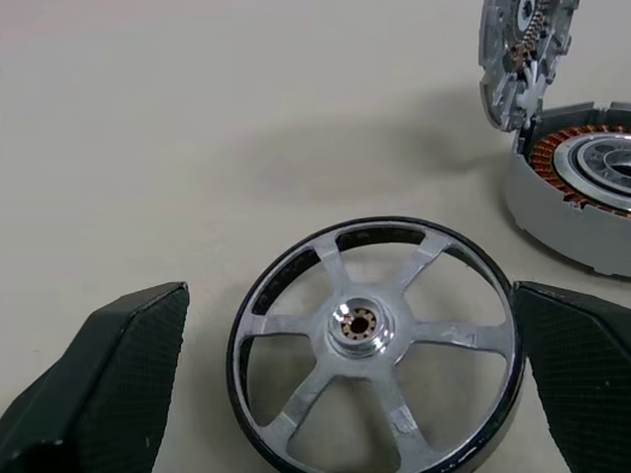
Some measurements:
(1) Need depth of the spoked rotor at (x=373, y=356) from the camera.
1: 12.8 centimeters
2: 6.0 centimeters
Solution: 1
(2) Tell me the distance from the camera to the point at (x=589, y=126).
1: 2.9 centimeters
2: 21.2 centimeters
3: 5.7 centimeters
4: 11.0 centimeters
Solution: 2
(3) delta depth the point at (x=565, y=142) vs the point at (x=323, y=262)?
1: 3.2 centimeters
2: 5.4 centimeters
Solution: 2
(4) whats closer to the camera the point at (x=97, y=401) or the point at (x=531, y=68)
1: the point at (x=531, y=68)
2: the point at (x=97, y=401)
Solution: 2
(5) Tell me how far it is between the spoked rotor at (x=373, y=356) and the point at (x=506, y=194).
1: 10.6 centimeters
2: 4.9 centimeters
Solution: 1
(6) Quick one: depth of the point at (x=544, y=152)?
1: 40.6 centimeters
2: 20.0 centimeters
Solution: 2
